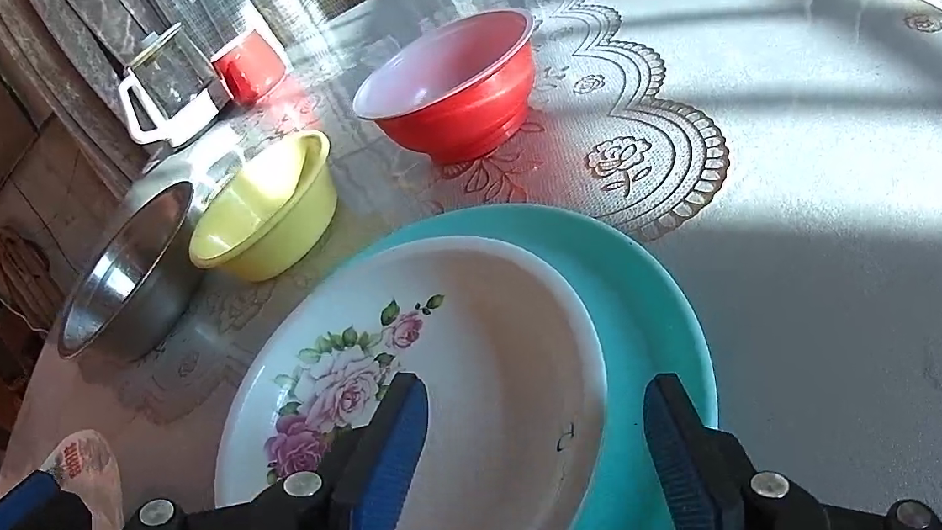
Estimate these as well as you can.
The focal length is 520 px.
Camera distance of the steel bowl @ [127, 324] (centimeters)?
Around 26.2cm.
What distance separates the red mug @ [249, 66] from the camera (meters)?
Looks like 0.581m.
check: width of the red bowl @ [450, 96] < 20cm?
Yes.
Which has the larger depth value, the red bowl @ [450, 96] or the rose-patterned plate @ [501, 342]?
The red bowl, I'd say.
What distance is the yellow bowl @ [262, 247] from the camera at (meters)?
It's about 0.261m away.
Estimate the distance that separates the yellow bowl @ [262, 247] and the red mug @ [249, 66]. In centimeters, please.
Straight line: 45.8cm.
